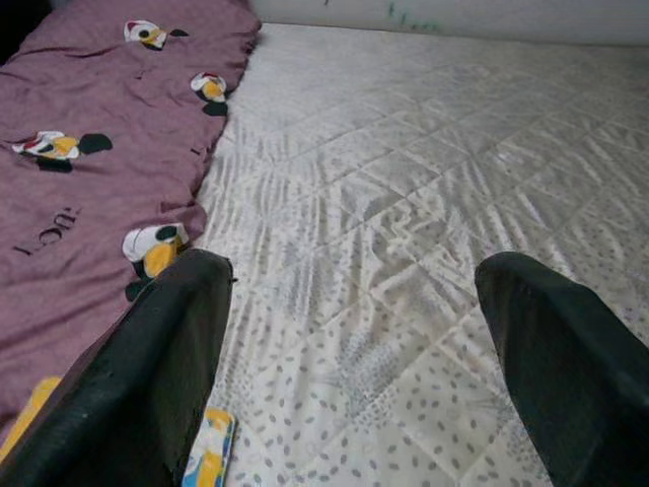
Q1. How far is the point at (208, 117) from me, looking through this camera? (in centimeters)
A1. ~73.4 centimeters

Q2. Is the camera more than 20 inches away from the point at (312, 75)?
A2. Yes

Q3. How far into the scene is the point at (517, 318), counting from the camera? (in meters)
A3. ~0.085 meters

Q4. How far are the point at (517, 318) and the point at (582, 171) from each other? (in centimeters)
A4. ~74.9 centimeters

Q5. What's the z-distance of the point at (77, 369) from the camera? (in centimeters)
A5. ~6.0 centimeters

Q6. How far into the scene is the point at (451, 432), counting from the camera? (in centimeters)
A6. ~37.3 centimeters

